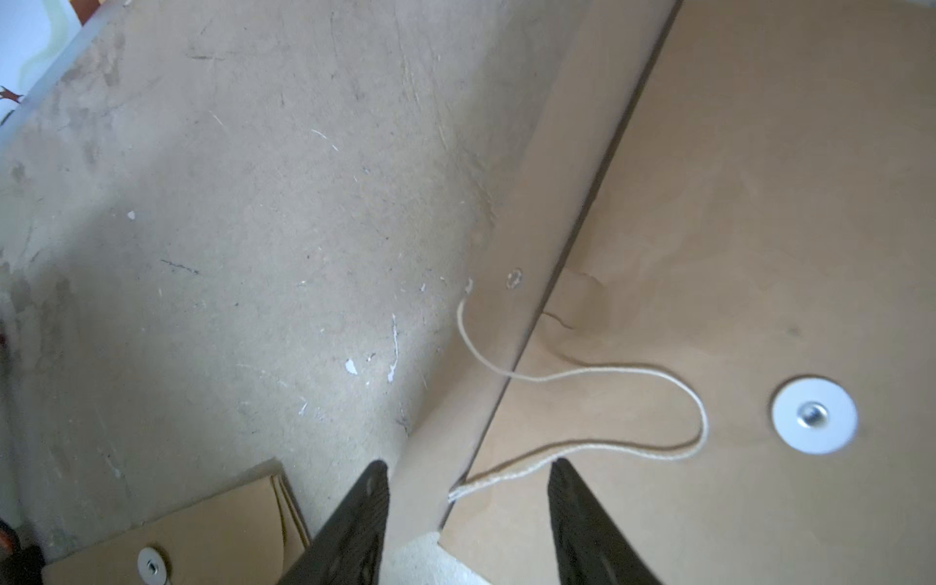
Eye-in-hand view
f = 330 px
[INFO] gap fingertips the white disc seen at (814, 409): 122 millimetres.
